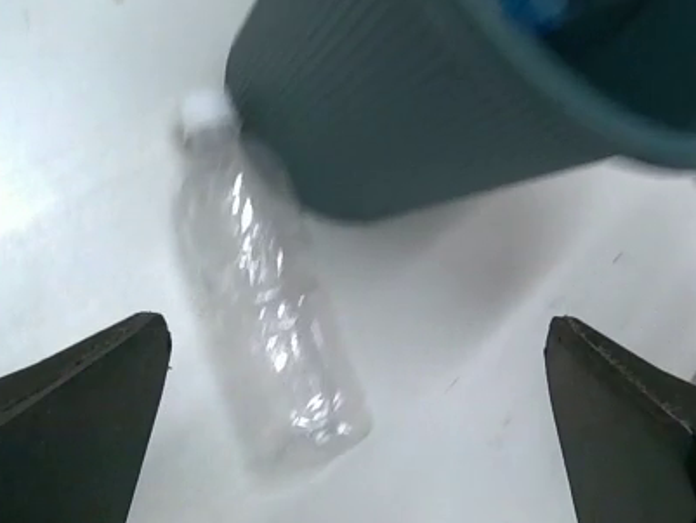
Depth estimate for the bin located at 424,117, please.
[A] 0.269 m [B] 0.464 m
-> A
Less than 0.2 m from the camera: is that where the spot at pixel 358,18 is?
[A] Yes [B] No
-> B
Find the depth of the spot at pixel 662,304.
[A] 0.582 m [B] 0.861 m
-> A
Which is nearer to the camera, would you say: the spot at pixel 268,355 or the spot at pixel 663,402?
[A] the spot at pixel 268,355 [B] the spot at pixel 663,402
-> B
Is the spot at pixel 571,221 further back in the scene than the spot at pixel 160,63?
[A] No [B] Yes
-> B
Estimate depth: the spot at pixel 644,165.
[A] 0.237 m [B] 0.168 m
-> A
